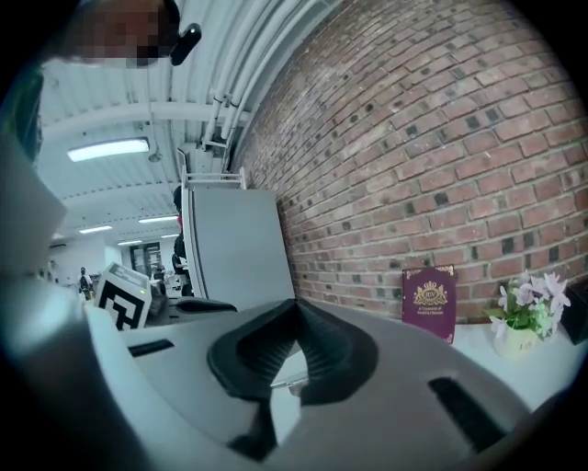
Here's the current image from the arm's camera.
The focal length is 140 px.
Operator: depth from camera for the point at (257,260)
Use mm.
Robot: Somewhere near 749 mm.
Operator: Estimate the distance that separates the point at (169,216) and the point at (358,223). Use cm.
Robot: I get 439.8 cm.
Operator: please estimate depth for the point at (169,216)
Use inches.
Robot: That's 116.0 in.
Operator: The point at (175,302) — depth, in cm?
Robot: I'd say 15.4 cm.
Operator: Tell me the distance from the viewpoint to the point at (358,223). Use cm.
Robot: I'd say 53.5 cm.
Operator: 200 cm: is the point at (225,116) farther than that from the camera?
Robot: No.
